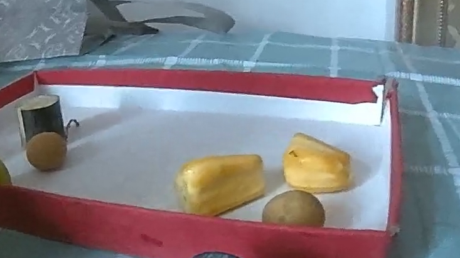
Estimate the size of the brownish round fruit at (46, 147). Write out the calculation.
Real size ≈ 2.6 cm
Opposite edges: (46, 132), (46, 171)
Size in pixels = 171 − 132 = 39 px
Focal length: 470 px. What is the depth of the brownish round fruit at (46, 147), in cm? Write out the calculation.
Distance from the camera = focal length × real size / size in pixels = 470 × 2.6 / 39 = 31.3 cm
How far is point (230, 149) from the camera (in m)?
0.32
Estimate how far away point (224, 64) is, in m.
0.51
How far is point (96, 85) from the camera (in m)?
0.41
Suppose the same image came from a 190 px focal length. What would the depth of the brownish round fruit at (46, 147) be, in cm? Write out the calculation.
Distance from the camera = focal length × real size / size in pixels = 190 × 2.6 / 39 = 12.7 cm
